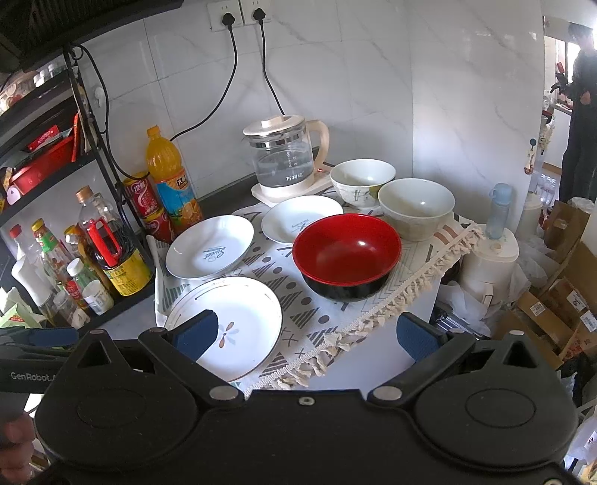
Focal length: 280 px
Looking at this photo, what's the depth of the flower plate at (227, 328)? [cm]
Looks like 42.6 centimeters.
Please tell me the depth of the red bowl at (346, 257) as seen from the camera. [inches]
I'd estimate 18.8 inches.
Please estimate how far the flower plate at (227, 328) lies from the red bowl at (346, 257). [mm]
Close to 235 millimeters.
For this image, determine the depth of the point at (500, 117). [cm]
76.6 centimeters.
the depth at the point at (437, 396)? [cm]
Depth: 5.1 centimeters.
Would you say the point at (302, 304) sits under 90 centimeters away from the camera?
Yep
